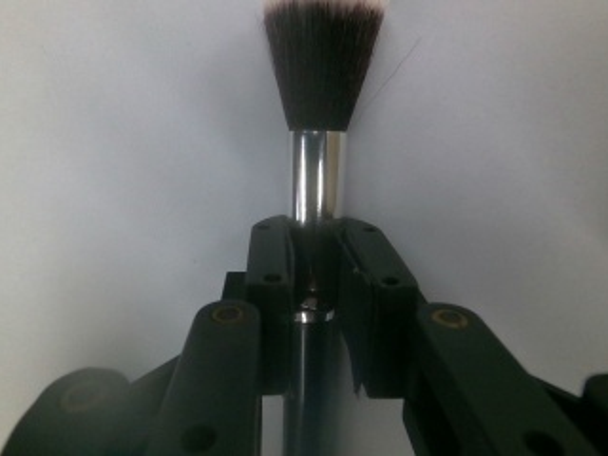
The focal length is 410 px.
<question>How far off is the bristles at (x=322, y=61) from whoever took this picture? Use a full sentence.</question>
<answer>The bristles at (x=322, y=61) sit 7.7 cm from the camera.</answer>
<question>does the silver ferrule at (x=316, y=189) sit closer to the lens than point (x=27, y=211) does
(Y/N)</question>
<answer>Y.</answer>
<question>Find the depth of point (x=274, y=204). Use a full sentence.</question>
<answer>The estimated depth of point (x=274, y=204) from the camera is 10.9 cm.</answer>
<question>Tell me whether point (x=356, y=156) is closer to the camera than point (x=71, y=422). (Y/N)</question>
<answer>N.</answer>
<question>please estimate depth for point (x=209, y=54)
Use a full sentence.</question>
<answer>From where the picture was taken, point (x=209, y=54) is about 10.4 cm away.</answer>
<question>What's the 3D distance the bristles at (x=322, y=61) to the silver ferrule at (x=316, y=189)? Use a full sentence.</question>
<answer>Measured point to point, the bristles at (x=322, y=61) and the silver ferrule at (x=316, y=189) are 2.4 cm apart.</answer>
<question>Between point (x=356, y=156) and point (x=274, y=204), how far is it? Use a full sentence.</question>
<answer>The direct distance between point (x=274, y=204) and point (x=356, y=156) works out to 2.4 cm.</answer>
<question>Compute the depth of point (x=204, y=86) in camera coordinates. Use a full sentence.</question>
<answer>The picture puts point (x=204, y=86) at a depth of 10.6 cm.</answer>
